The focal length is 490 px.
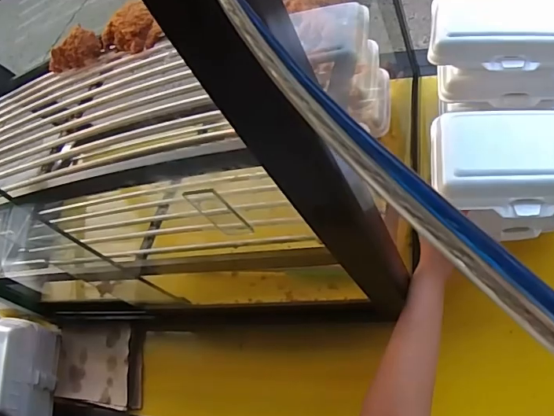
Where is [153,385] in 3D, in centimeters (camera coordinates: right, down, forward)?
(-20.5, 25.4, 69.6)

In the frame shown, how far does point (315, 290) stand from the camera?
600mm

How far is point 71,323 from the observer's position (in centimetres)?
77.8

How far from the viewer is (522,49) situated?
465 millimetres

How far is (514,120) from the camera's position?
46.6 centimetres

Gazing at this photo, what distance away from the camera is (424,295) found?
1.567ft

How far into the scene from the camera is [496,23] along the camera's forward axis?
1.566ft

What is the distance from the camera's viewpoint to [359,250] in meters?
0.42

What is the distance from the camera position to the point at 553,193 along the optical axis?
418 millimetres

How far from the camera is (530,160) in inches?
16.97
